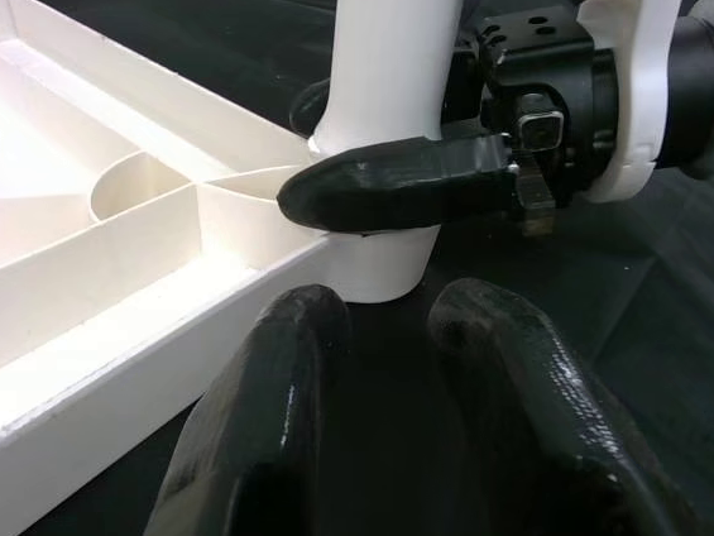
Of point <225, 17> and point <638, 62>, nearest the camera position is point <638, 62>.
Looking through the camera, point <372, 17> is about 0.15 m away.
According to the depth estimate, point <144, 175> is 0.20 m from the camera.
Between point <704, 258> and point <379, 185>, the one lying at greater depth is point <704, 258>.
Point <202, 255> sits 0.20 m from the camera.
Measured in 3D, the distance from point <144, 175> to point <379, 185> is 0.11 m.
